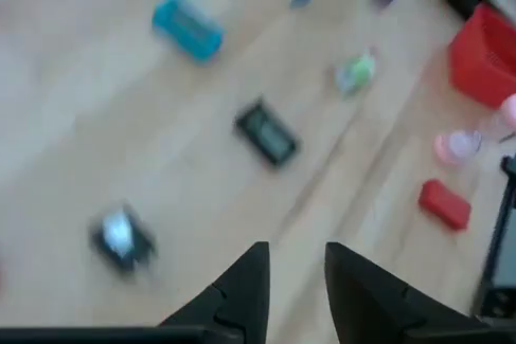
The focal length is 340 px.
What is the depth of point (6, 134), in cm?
25.1
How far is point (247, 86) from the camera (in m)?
0.347
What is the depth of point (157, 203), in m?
0.279
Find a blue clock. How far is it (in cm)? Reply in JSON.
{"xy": [194, 32], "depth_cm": 32.4}
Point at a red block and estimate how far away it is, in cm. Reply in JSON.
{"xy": [446, 204], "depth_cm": 38.3}
